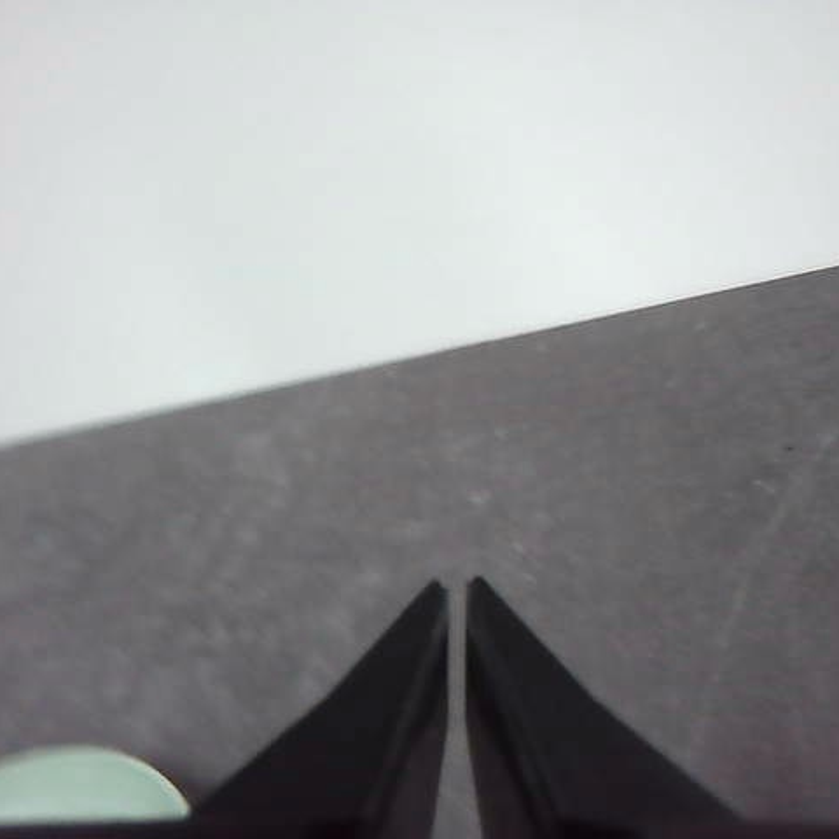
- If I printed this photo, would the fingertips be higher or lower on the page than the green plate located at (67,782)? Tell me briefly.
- The fingertips are higher in the photo.
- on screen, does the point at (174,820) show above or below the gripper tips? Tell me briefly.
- The point at (174,820) appears below the gripper tips in the image.
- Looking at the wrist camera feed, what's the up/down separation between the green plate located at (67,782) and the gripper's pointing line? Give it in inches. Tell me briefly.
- Estimate: 7.7 inches down.
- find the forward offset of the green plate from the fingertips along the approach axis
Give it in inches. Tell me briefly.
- Roughly 6.1 inches ahead of the tips.
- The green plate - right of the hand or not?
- Nope.
